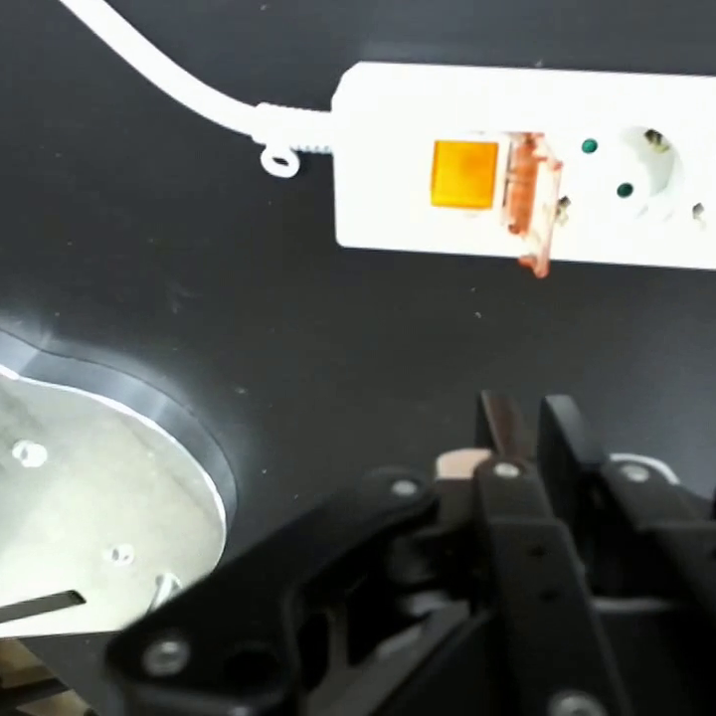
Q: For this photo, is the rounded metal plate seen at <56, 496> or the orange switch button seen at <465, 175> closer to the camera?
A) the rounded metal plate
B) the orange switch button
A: B
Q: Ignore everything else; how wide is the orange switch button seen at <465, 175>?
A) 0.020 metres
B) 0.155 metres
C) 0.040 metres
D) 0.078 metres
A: A
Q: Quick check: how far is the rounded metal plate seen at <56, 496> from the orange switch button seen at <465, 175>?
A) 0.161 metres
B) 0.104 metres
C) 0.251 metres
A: C
